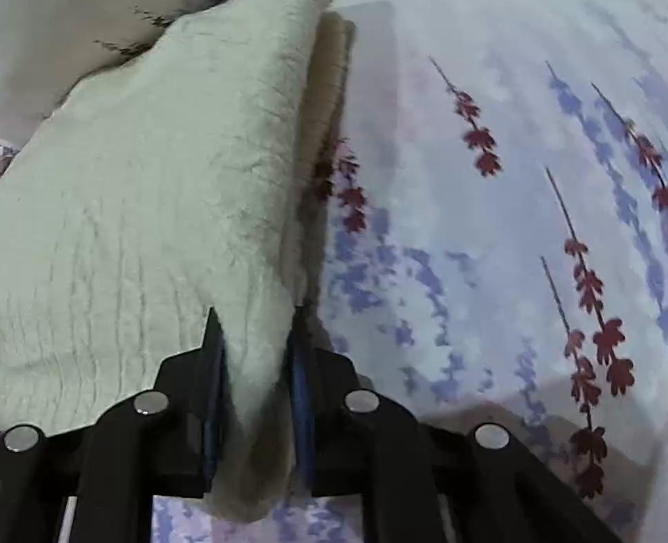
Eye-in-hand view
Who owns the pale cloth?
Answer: Can't tell from the photo
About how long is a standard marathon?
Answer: A standard marathon is about 42 kilometres, or 26 miles, long.
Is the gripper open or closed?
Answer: Partly open, around the cloth
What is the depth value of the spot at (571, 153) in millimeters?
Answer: 118
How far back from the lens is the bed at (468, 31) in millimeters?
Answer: 152
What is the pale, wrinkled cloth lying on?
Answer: Fabric with a floral print
